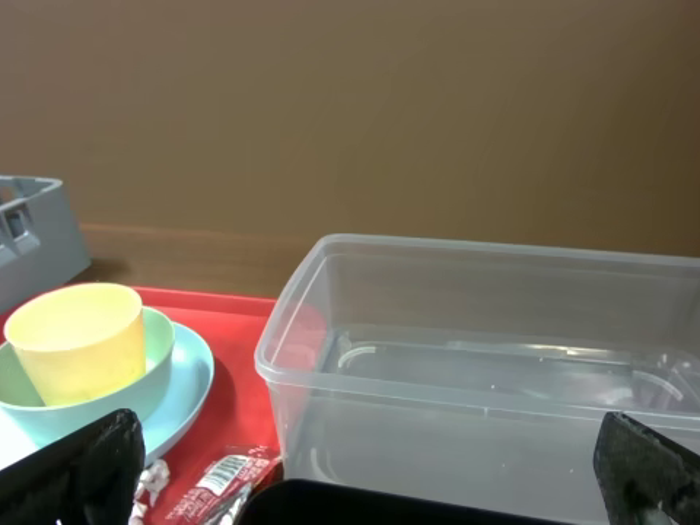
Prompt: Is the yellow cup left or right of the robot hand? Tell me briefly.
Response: My answer: left.

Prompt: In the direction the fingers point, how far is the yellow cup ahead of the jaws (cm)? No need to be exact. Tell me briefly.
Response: 19cm ahead.

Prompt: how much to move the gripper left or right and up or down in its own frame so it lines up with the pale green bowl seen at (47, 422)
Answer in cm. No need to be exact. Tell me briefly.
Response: You'd move 19cm left and 13cm down.

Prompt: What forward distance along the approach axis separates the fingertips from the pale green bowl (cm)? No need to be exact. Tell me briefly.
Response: 14cm.

